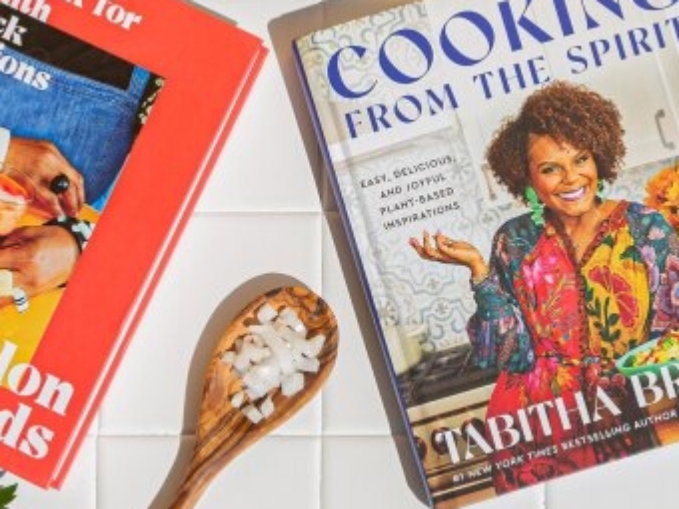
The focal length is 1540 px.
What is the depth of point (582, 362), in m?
0.79
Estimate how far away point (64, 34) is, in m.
0.78
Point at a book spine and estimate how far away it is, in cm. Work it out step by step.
Pixel: (358, 262)
Endpoints: (294, 42), (434, 506)
Size in pixels = sqrt((434 - 294)**2 + (506 - 42)**2) = 485 px
Physical size ~ 24.8 cm
Depth = focal length * physical size / size in pixels = 1540 * 24.8 / 485 = 78.7 cm
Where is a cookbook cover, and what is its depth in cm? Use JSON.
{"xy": [556, 218], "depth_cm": 79.1}
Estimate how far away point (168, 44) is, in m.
0.78
